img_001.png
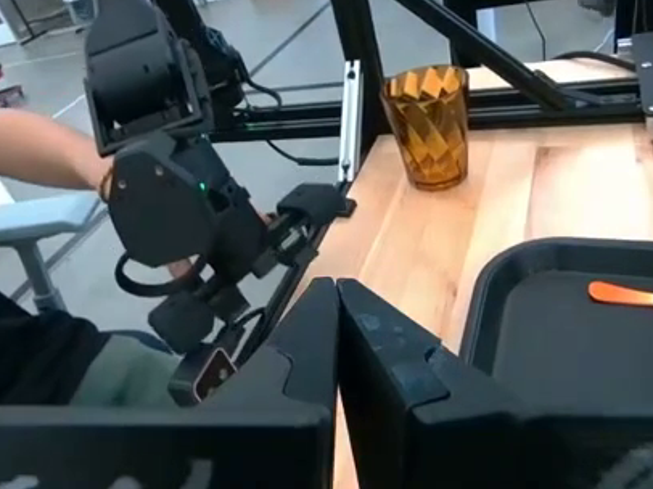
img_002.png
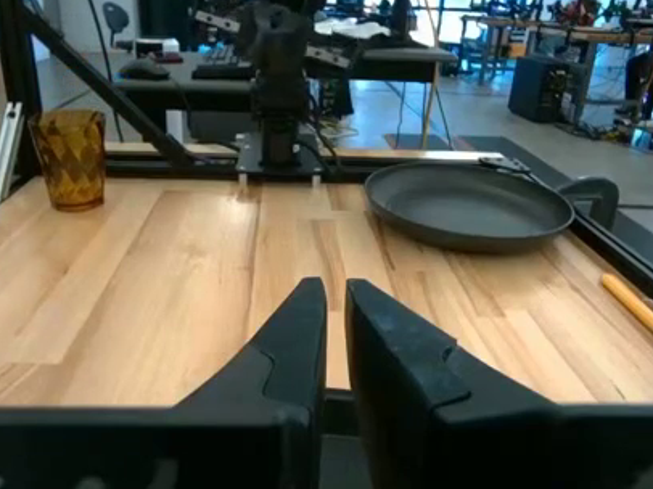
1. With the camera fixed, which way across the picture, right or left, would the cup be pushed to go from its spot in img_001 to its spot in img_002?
Left
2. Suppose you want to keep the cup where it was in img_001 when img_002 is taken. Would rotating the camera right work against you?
Yes
